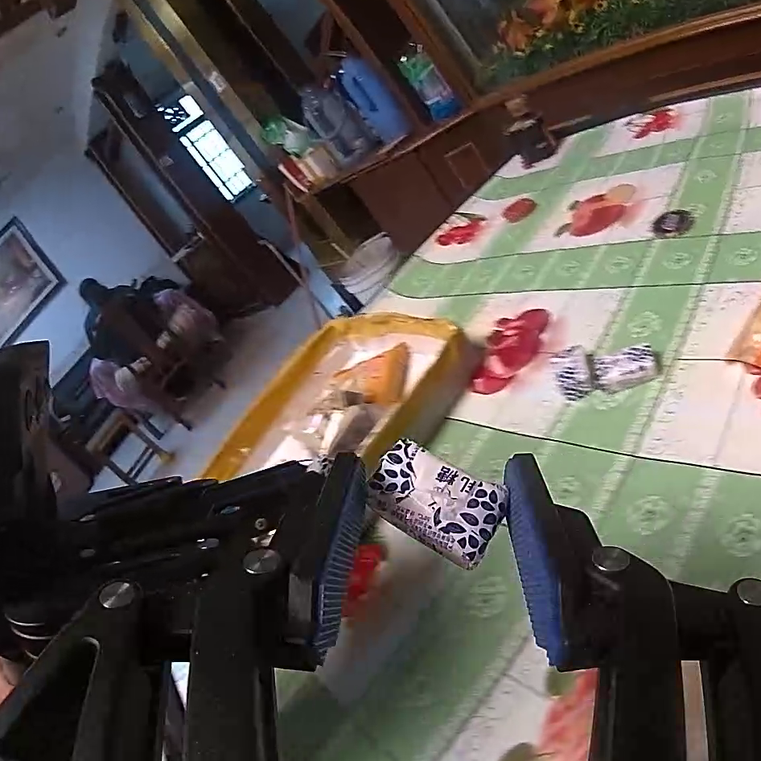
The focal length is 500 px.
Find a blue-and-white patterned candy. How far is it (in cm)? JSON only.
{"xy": [438, 504], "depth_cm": 11.2}
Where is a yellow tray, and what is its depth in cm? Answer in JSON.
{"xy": [297, 385], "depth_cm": 47.1}
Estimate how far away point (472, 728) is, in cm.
16.9
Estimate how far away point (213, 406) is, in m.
3.035
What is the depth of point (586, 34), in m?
1.099
